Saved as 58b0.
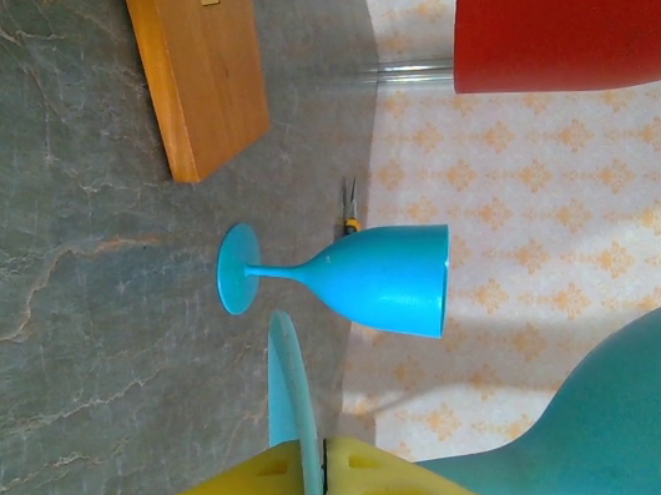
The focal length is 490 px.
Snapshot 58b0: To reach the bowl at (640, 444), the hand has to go right.
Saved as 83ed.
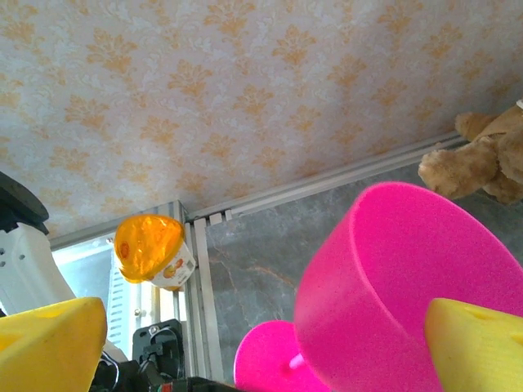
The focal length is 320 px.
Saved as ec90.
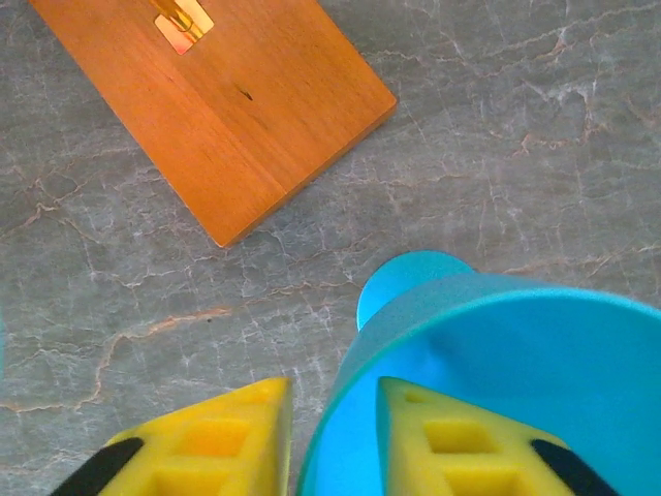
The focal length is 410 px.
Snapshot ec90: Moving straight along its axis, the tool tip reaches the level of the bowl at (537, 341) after 0.03 meters.
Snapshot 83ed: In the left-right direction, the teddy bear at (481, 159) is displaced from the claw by 0.28 meters right.
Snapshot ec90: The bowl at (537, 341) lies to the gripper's right.
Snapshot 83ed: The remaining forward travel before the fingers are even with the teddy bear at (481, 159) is 0.32 meters.
